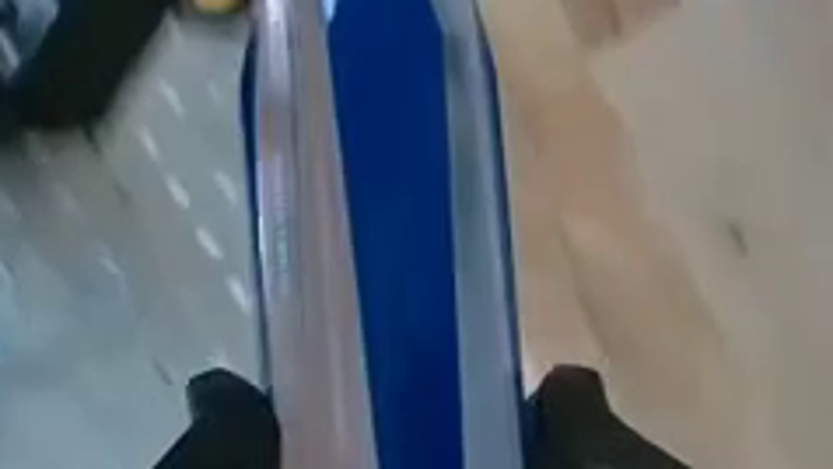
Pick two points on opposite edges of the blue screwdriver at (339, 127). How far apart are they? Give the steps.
Real size ≈ 2.3 cm
Edges: (245, 135), (499, 116)
Size in pixels = √((499 - 245)² + (135 - 116)²) = 255 px
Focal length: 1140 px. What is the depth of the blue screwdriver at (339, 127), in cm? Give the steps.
Depth = focal length · real size / size in pixels = 1140 · 2.3 / 255 = 10.3 cm
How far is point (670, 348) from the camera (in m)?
0.43
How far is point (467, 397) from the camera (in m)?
0.09
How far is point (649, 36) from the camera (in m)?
0.44
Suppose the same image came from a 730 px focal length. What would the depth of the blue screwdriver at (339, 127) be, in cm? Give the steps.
Depth = focal length · real size / size in pixels = 730 · 2.3 / 255 = 6.6 cm
